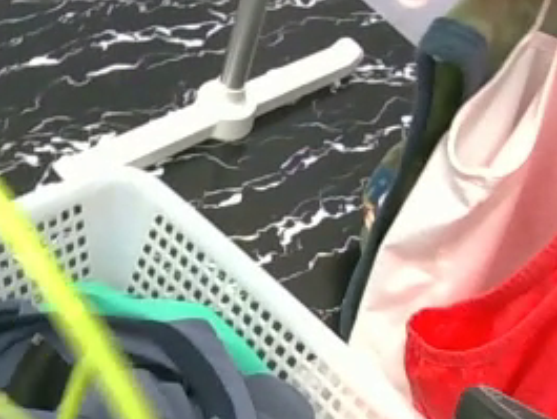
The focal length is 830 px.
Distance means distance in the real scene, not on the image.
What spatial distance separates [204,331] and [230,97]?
1.134 ft

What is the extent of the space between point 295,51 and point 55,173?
1.063 ft

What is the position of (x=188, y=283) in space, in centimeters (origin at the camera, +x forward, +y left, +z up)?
(57.5, 6.4, -5.2)

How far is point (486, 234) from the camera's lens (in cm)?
44.9

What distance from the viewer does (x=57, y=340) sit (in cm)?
46.4

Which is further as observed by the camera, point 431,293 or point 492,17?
point 431,293

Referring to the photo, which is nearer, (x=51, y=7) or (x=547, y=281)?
(x=547, y=281)

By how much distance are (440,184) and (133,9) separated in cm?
55.3

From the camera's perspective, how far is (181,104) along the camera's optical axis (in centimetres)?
80.6

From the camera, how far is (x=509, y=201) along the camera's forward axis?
1.435 feet

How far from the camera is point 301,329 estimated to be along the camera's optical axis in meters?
0.519

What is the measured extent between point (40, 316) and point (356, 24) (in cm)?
61.8

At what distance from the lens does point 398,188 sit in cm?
48.1

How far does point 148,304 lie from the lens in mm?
540

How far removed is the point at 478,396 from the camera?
13.5 cm

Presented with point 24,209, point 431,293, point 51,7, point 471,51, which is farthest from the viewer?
point 51,7

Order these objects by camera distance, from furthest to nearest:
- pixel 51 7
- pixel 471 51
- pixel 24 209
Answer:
pixel 51 7 > pixel 24 209 > pixel 471 51

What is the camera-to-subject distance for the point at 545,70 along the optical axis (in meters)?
0.410

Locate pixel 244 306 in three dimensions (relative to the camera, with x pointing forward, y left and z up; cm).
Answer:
(54.4, 2.3, -6.5)

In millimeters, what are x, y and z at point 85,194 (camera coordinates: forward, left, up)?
(559, 133, 9)

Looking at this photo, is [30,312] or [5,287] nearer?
[30,312]

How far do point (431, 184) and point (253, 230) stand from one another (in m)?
0.289

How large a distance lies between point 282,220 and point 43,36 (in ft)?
1.039
